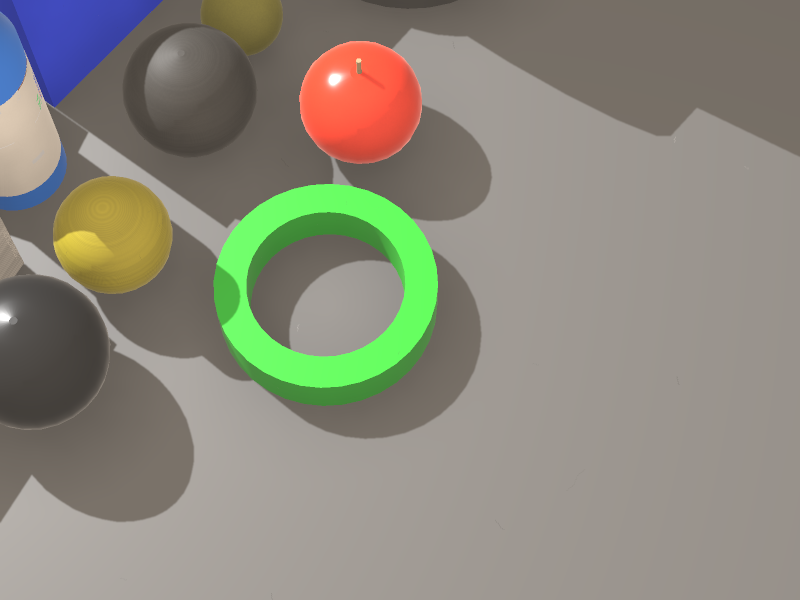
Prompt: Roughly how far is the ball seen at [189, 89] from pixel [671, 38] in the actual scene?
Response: 10.3 in

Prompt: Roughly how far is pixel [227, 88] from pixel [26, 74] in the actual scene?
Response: 3.8 in

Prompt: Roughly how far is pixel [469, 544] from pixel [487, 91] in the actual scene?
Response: 9.6 in

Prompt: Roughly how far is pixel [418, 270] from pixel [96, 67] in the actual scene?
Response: 8.5 in

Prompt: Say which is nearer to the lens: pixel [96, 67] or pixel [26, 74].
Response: Pixel [26, 74]

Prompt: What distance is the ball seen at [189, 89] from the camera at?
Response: 29.3 in

